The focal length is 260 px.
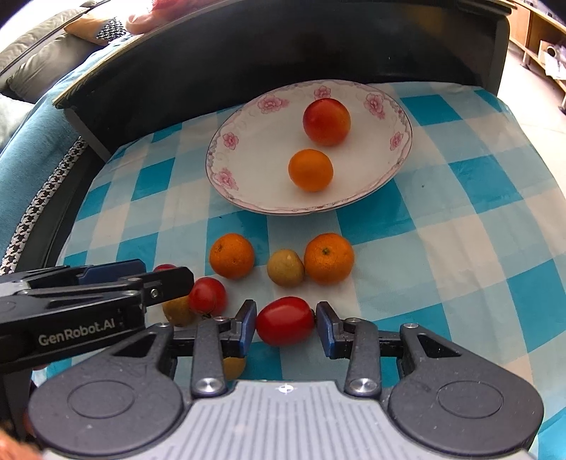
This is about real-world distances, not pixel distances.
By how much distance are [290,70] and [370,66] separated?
0.313 feet

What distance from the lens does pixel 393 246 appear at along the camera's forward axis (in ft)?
0.573

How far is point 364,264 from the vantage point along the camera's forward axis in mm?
175

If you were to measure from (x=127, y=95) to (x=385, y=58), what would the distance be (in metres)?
0.338

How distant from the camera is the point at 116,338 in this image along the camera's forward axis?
0.092 metres

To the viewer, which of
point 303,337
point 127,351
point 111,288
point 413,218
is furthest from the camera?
point 413,218

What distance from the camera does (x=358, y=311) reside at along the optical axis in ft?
0.531

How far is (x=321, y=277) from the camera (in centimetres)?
16.4

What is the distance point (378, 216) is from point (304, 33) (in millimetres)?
213

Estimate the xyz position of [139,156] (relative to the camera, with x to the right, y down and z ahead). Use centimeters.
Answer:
(-20.6, -12.8, 31.8)

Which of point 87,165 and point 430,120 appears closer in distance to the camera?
point 430,120

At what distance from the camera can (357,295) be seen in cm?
16.7

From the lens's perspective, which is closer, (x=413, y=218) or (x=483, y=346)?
(x=483, y=346)

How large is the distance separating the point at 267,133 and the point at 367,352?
9.35 inches

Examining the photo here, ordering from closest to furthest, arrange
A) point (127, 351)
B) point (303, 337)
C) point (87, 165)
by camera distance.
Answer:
point (127, 351), point (303, 337), point (87, 165)

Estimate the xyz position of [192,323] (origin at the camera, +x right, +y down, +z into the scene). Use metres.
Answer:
(-0.068, 0.057, 0.181)

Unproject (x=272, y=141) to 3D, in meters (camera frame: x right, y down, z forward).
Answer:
(-0.012, -0.105, 0.247)

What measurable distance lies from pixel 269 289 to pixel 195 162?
0.584ft

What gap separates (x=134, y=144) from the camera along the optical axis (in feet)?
1.116

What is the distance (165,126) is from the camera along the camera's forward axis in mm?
334

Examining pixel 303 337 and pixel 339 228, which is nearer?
pixel 303 337

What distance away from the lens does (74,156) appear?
33.6 cm

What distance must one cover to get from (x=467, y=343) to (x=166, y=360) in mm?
165
